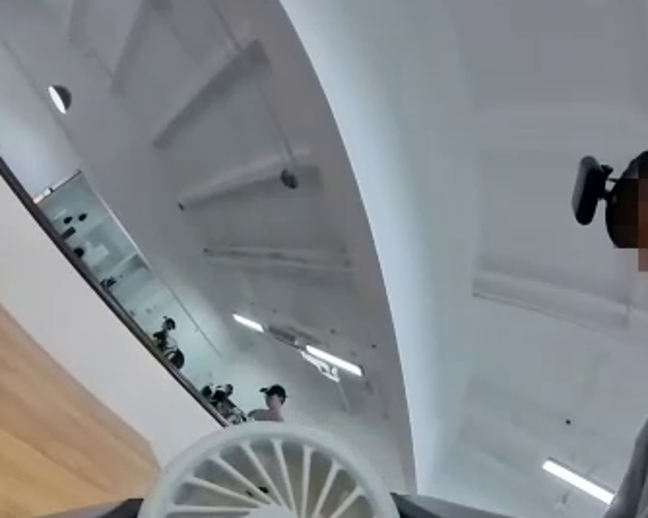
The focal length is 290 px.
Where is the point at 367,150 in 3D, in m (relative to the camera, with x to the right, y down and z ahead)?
(0.229, -0.562, 1.585)

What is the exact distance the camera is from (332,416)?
4.937 m

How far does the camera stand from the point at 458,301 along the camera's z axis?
2.697 metres

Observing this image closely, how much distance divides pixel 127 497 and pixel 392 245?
1745 millimetres

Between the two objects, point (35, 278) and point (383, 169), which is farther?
point (383, 169)

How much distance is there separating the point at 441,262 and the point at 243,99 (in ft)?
9.393

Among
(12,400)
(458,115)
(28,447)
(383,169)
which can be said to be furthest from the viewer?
(458,115)

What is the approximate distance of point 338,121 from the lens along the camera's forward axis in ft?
4.658

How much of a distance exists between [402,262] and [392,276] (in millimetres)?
128

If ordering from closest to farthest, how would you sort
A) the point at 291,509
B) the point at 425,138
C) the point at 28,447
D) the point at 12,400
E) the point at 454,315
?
the point at 291,509 < the point at 28,447 < the point at 12,400 < the point at 425,138 < the point at 454,315

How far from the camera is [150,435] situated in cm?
77.6

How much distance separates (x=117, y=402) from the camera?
0.706 metres

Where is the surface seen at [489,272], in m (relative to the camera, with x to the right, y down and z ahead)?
(1.608, 0.058, 2.820)

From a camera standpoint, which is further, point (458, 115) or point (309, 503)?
point (458, 115)

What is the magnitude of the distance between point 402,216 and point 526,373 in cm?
245.6

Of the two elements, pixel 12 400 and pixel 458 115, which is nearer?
pixel 12 400

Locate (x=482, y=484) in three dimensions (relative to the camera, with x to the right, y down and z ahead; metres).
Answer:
(2.433, 2.912, 3.197)

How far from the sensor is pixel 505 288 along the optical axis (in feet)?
9.018

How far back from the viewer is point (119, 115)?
4.759 m

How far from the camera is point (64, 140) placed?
4281mm

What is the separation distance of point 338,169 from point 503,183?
5.265 feet

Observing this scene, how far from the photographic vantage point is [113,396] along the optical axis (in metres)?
0.700

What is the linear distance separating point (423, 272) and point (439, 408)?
1731 millimetres
